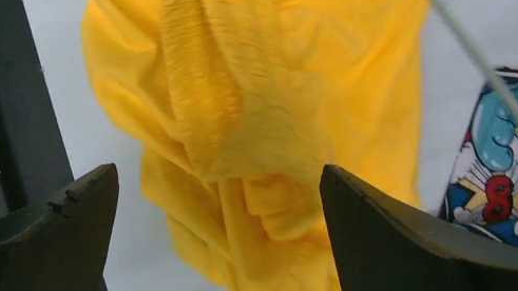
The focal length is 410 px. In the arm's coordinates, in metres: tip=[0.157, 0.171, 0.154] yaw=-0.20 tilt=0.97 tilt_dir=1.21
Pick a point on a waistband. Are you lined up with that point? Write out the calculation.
Waistband: at (196, 28)
Where the gripper would land if it went straight down: (185, 164)
Offset right in the picture ≈ 0.004 m
Offset up in the picture ≈ 0.075 m
Picture right, in the arm's axes = (cos(yaw), sin(yaw)) = (cos(-0.20), sin(-0.20)) = (0.980, -0.199)
Picture up, in the arm's axes = (-sin(yaw), cos(yaw)) = (0.199, 0.980)
Move = offset right × picture right + offset up × picture up = 0.004 × (0.980, -0.199) + 0.075 × (0.199, 0.980) = (0.019, 0.073) m
New position = tip + move = (0.157, 0.171) + (0.019, 0.073) = (0.176, 0.244) m
Distance to move = √(0.019² + 0.073²) = 0.075 m
Lined up (within 0.02 m)? 0.075 ≥ 0.02, so no
